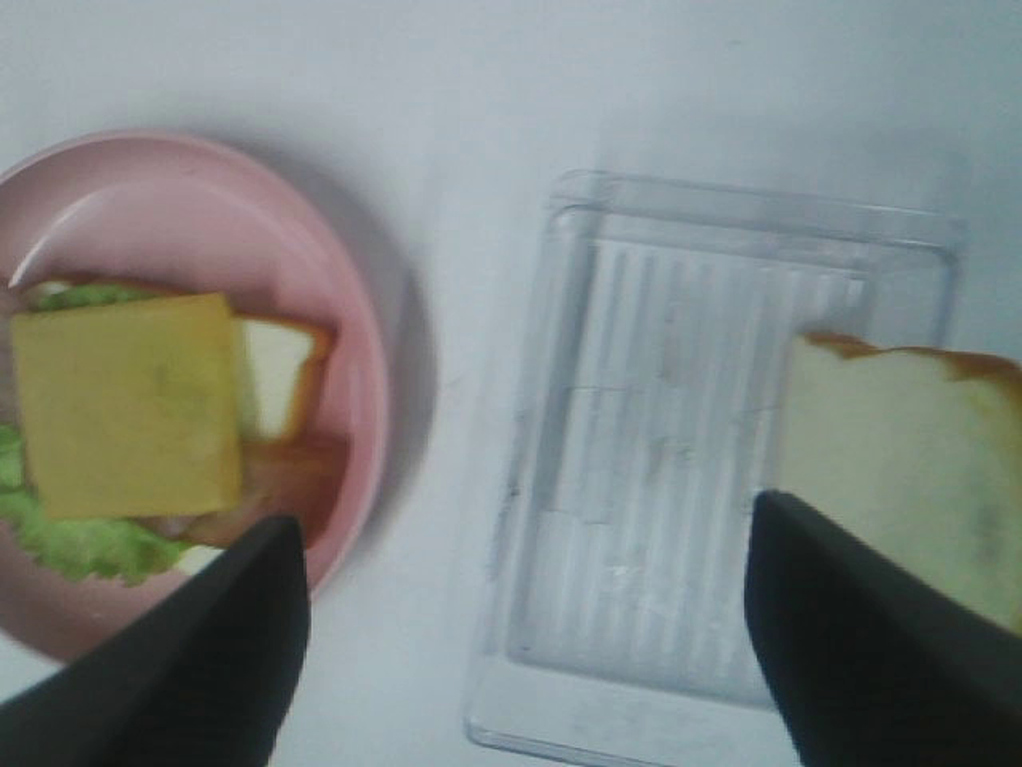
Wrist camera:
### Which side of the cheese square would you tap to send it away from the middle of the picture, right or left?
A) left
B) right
B

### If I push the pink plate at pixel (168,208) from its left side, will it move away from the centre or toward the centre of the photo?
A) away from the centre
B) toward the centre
B

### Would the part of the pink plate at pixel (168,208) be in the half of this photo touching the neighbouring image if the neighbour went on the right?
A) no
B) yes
A

